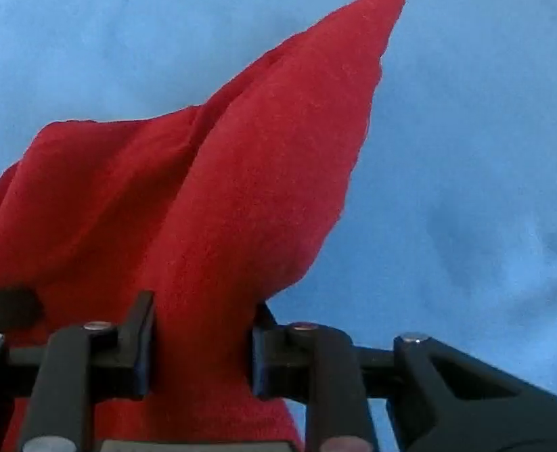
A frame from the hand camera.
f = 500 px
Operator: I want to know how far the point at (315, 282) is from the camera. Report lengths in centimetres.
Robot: About 25.9 centimetres.
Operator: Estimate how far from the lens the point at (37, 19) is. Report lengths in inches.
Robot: About 21.1 inches.
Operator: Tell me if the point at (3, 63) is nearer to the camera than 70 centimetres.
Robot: Yep.
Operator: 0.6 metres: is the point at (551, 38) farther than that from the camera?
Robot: Nope.
